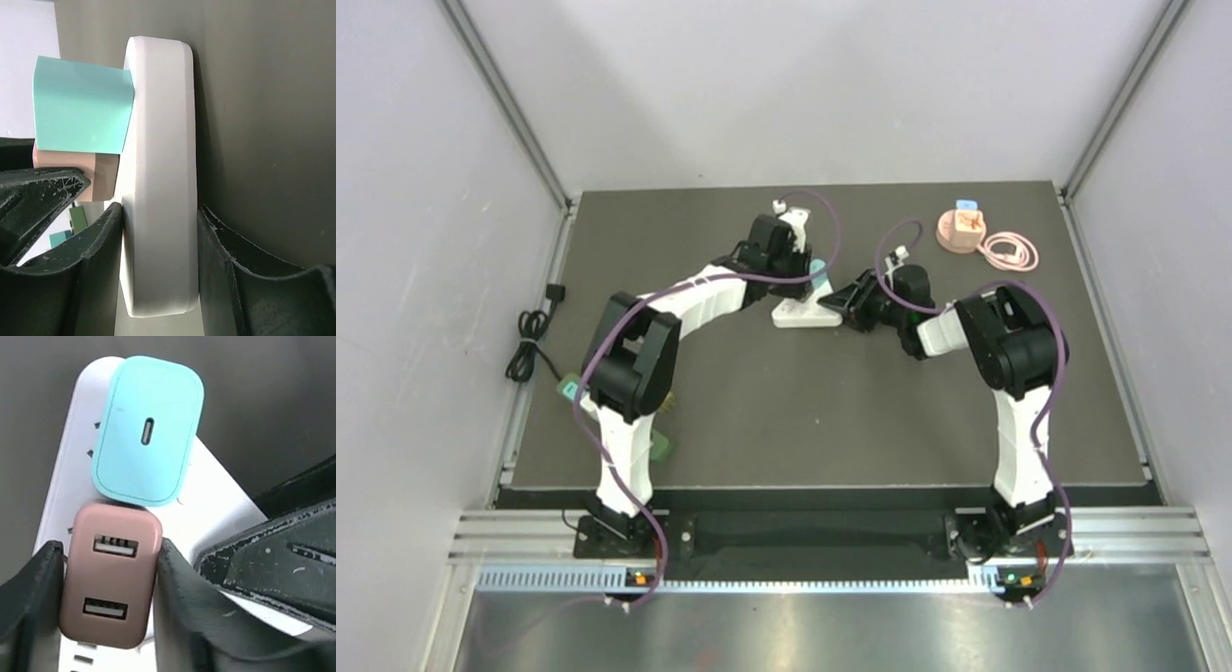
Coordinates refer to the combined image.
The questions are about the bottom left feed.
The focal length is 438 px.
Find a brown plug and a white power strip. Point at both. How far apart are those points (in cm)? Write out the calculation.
Brown plug: pixel (112, 577), depth ≈ 12.0 cm
White power strip: pixel (70, 478), depth ≈ 16.0 cm
Gap across the image ≈ 3.2 cm
Depth gap = 16.0 − 12.0 = 4.0 cm
Total distance = √(gap across the image² + depth gap²) = √(3.2² + 4.0²) = 5.1 cm
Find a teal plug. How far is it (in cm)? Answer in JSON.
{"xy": [148, 432], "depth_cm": 12.4}
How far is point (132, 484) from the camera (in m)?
0.124
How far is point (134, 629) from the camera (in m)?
0.119
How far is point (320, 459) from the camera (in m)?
0.222
